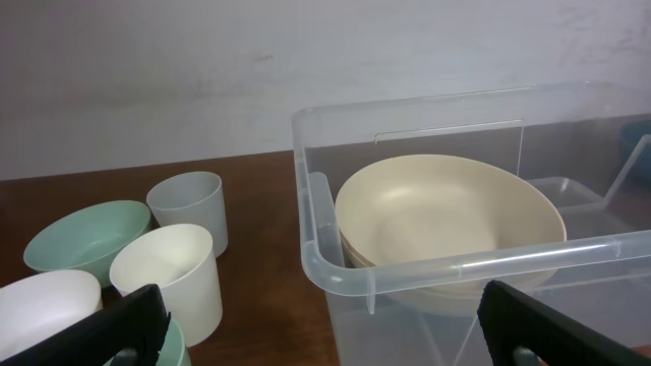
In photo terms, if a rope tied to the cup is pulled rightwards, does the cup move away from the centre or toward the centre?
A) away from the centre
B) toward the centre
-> B
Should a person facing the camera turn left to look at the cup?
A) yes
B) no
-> B
